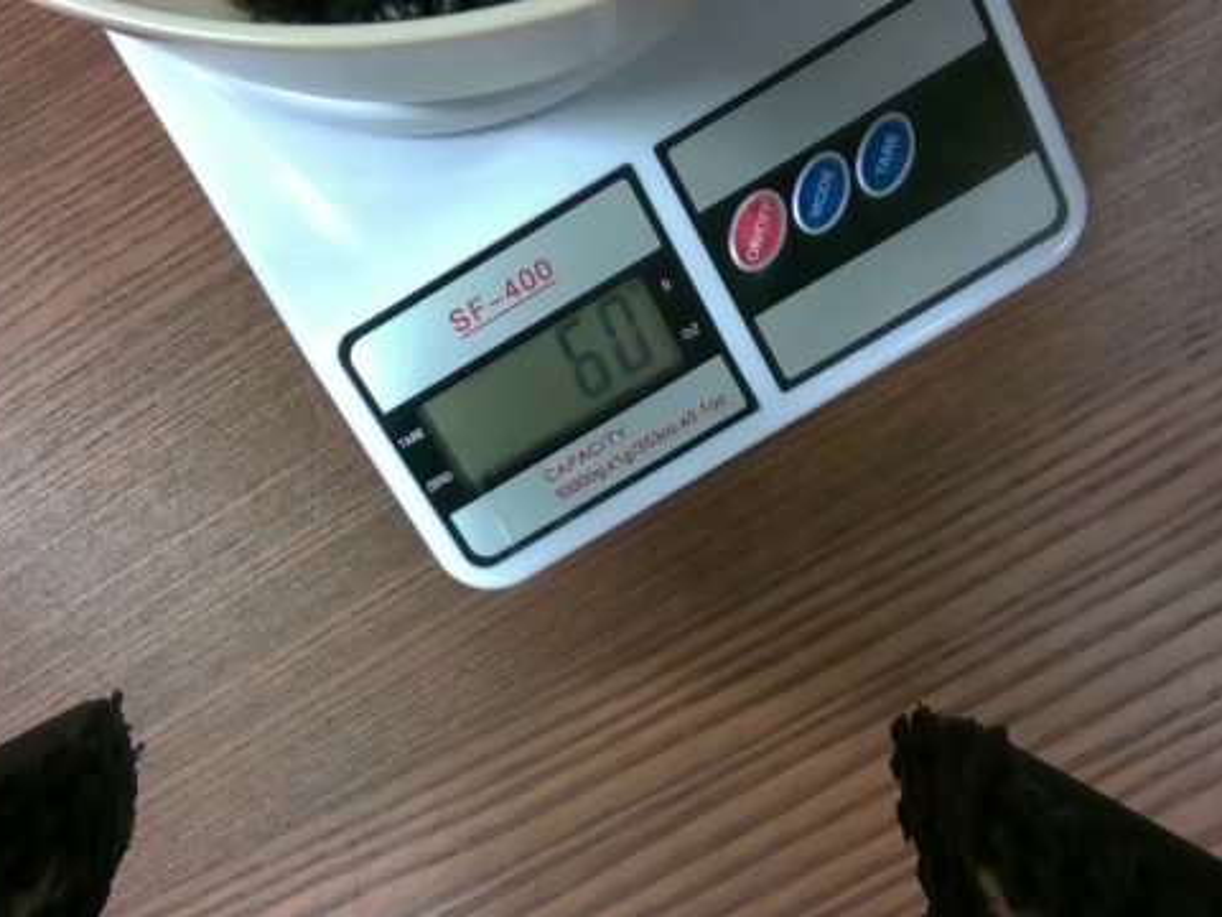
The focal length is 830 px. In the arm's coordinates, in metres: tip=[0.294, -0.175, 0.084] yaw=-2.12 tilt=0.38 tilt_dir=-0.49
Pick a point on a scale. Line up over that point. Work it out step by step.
Scale: at (589, 284)
Going straight down, the gripper lands at: (545, 579)
Error right in the picture: about 0.008 m
Error up in the picture: about 0.064 m
Picture right, in the arm's axes = (cos(yaw), sin(yaw)) = (cos(-2.12), sin(-2.12)) = (-0.522, -0.853)
Picture up, in the arm's axes = (-sin(yaw), cos(yaw)) = (0.853, -0.522)
Move = error right * picture right + error up * picture up = 0.008 * (-0.522, -0.853) + 0.064 * (0.853, -0.522) = (0.050, -0.040) m
Target = tip + move = (0.294, -0.175) + (0.050, -0.040) = (0.344, -0.215) m
Distance to move = sqrt(0.050^2 + (-0.040)^2) = 0.064 m
Lined up before the move (within 0.02 m)? 0.064 >= 0.02, so no
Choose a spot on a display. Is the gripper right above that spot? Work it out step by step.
Display: at (594, 360)
Going straight down, the gripper lands at: (545, 579)
Error right in the picture: about 0.010 m
Error up in the picture: about 0.049 m
Picture right, in the arm's axes = (cos(yaw), sin(yaw)) = (cos(-2.12), sin(-2.12)) = (-0.522, -0.853)
Picture up, in the arm's axes = (-sin(yaw), cos(yaw)) = (0.853, -0.522)
Move = error right * picture right + error up * picture up = 0.010 * (-0.522, -0.853) + 0.049 * (0.853, -0.522) = (0.037, -0.034) m
Target = tip + move = (0.294, -0.175) + (0.037, -0.034) = (0.331, -0.209) m
Distance to move = sqrt(0.037^2 + (-0.034)^2) = 0.050 m
Lined up (within 0.02 m)? 0.050 >= 0.02, so no
